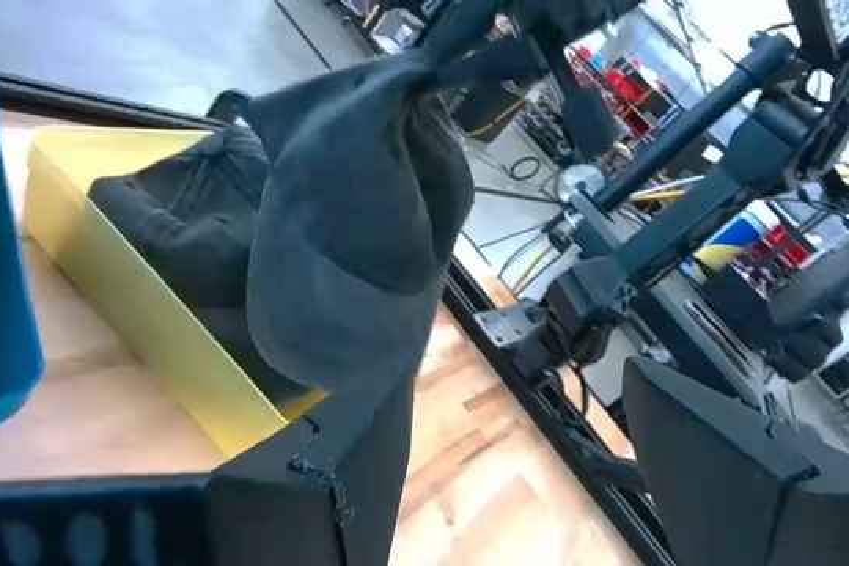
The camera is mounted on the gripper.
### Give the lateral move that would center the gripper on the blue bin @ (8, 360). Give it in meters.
For the blue bin @ (8, 360): 0.236 m to the left.

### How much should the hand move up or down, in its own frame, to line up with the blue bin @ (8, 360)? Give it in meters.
In the gripper frame, the vertical correction needed to align with the blue bin @ (8, 360) is 0.060 m down.

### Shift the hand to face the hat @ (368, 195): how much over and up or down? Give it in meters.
0.074 m to the left and 0.006 m up in the tool frame.

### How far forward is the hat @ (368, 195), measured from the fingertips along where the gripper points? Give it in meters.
0.196 m or so.

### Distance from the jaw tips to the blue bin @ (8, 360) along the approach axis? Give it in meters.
About 0.117 m along the axis.

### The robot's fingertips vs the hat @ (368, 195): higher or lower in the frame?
In the frame, the robot's fingertips appear lower than the hat @ (368, 195).

